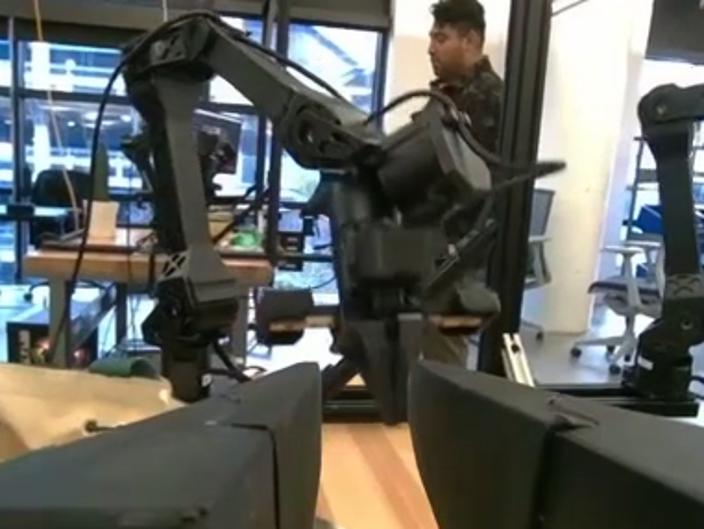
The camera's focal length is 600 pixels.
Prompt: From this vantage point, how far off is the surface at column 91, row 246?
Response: I'd estimate 1.983 meters.

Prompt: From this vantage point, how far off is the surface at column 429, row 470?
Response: I'd estimate 0.092 meters.

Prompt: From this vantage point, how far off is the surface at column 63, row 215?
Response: I'd estimate 3.706 meters.

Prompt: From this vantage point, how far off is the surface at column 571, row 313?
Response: I'd estimate 4.302 meters.

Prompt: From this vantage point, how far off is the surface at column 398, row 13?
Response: I'd estimate 4.343 meters.

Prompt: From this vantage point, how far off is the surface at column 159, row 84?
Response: I'd estimate 0.615 meters.

